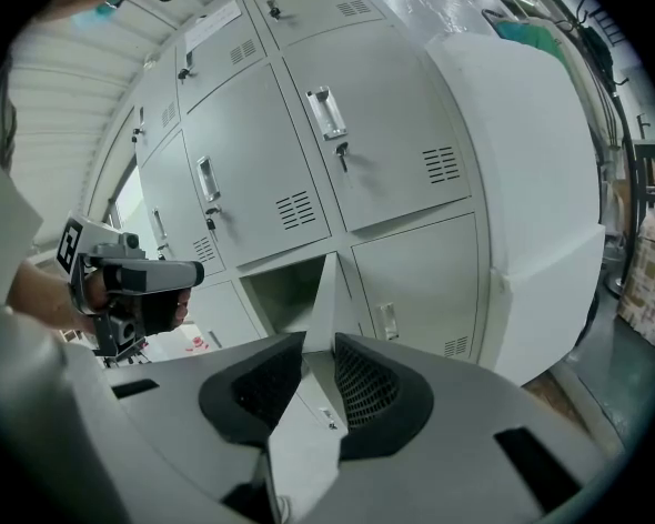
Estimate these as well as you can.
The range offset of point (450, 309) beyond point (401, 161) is 3 inches.
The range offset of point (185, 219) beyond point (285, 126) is 4 inches.
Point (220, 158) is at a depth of 12 inches.
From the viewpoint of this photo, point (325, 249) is 13 inches away.
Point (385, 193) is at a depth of 11 inches.
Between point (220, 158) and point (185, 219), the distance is 8 inches.
